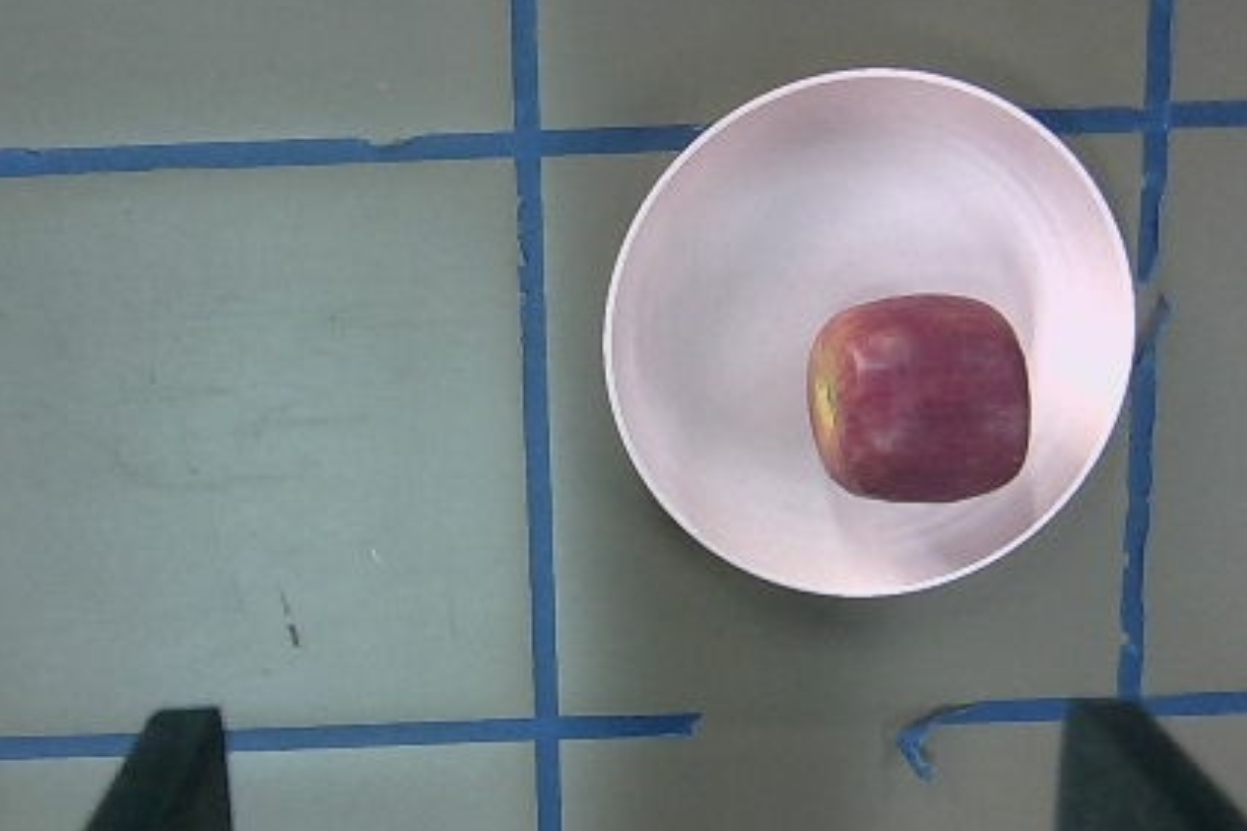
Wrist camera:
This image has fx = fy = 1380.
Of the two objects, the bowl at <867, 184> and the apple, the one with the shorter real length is the apple.
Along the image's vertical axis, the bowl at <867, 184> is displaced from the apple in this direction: up.
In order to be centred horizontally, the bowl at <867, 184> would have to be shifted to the left.
